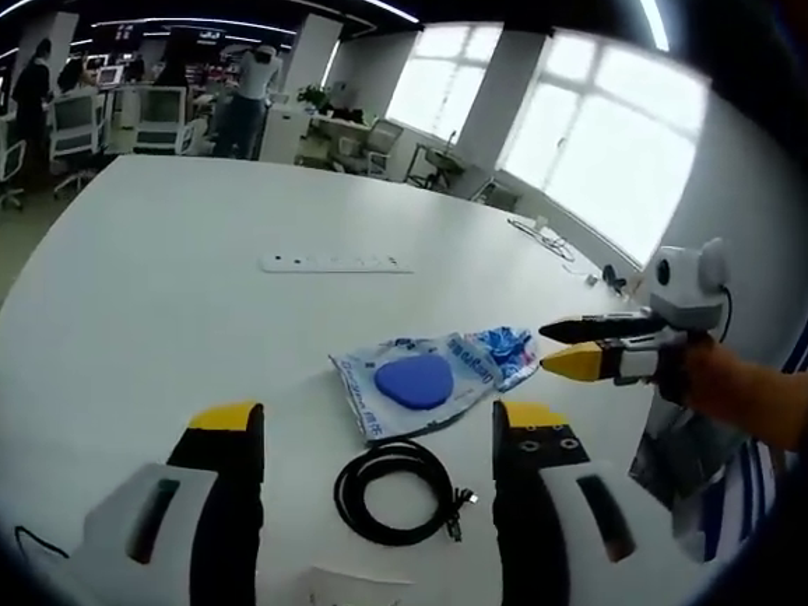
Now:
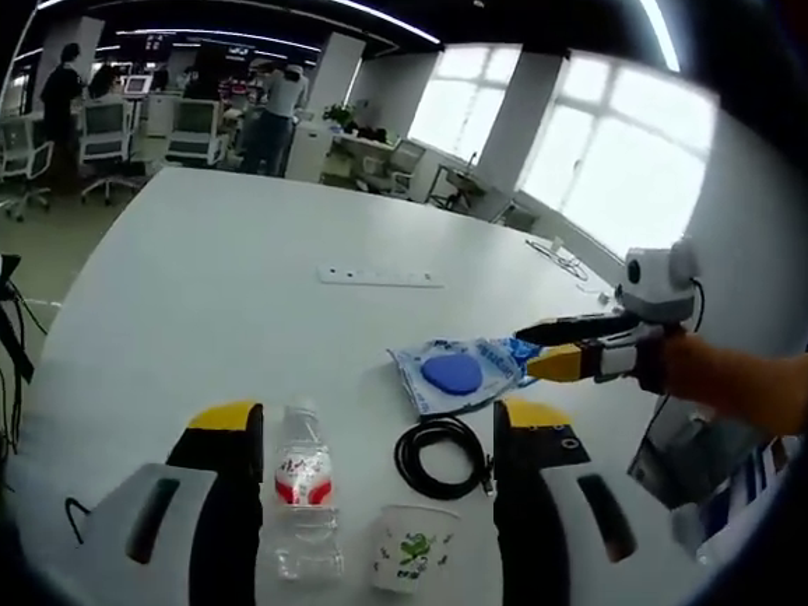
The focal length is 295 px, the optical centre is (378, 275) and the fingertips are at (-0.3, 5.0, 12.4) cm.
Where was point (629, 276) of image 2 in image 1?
[658, 276]
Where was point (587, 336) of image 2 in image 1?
[610, 336]
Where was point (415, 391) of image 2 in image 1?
[363, 409]
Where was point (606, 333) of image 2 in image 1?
[629, 335]
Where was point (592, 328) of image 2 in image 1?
[616, 328]
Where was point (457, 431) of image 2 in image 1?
[415, 460]
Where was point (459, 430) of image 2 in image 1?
[417, 458]
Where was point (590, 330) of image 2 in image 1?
[614, 330]
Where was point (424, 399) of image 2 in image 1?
[375, 419]
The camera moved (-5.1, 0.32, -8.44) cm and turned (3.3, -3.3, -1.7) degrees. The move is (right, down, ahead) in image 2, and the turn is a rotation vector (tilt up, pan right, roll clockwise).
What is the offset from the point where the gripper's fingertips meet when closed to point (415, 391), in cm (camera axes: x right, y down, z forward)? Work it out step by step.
Same point in image 1: (363, 409)
Lens distortion: too large to triangulate
Depth: about 35.6 cm
Right of the camera: about 4.8 cm
Down from the camera: about 14.8 cm
Offset = (right, down, depth) - fingertips = (4.8, 14.8, 35.6) - (-0.3, 5.0, 12.4) = (5.1, 9.8, 23.2) cm
Between the fingers? no
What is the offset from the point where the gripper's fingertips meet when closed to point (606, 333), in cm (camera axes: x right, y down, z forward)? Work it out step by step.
Same point in image 1: (629, 335)
Lens distortion: too large to triangulate
Depth: about 22.4 cm
Right of the camera: about 22.6 cm
Down from the camera: about 5.8 cm
Offset = (right, down, depth) - fingertips = (22.6, 5.8, 22.4) - (-0.3, 5.0, 12.4) = (22.9, 0.8, 10.0) cm
Between the fingers? no
